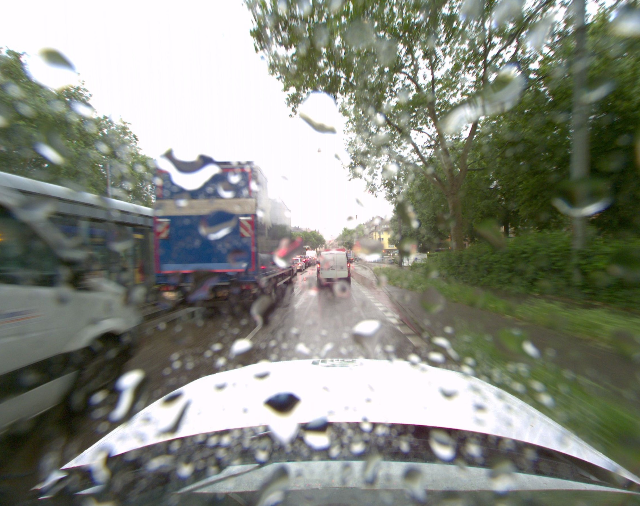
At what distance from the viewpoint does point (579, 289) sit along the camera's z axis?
7.26 meters

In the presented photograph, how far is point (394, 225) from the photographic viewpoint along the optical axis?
49.8 m

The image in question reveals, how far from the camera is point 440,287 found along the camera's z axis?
969cm

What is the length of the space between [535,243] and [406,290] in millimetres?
4651

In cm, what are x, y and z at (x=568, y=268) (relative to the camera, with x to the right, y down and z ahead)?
(700, 43, 750)

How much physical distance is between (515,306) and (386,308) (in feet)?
10.2

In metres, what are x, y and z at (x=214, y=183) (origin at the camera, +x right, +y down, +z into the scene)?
(-2.60, -1.69, 6.87)

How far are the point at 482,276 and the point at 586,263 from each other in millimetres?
5155

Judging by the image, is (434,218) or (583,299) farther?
(434,218)

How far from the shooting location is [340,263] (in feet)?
44.5

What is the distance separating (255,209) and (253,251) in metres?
1.03

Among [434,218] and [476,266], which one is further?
[434,218]

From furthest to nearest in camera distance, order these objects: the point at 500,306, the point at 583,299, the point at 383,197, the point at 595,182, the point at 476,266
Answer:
1. the point at 383,197
2. the point at 595,182
3. the point at 476,266
4. the point at 583,299
5. the point at 500,306

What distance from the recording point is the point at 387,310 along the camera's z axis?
7342 millimetres

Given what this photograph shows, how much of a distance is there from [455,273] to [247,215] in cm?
1184

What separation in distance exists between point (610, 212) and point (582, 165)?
12838mm

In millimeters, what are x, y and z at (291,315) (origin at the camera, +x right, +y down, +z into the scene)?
(-689, 1492, 6737)

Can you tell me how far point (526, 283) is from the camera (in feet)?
29.9

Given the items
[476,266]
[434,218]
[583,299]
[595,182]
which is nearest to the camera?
[583,299]

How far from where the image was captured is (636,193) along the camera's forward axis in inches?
647

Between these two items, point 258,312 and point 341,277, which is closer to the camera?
point 258,312

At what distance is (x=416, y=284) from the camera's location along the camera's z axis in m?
11.5

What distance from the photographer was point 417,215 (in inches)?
1577
